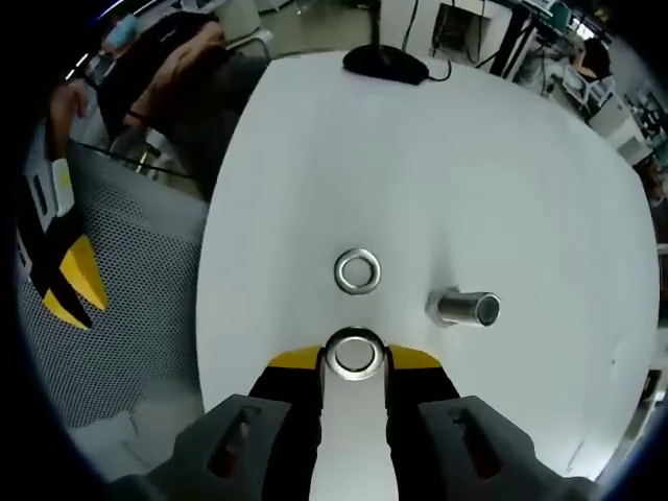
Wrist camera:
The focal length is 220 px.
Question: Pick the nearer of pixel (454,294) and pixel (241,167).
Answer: Pixel (454,294), it seems.

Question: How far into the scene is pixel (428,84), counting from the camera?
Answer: Roughly 21.5 centimeters from the viewpoint.

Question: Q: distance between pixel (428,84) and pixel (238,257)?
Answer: Close to 30.3 centimeters.

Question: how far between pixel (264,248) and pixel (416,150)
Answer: 16.7 centimeters or so.

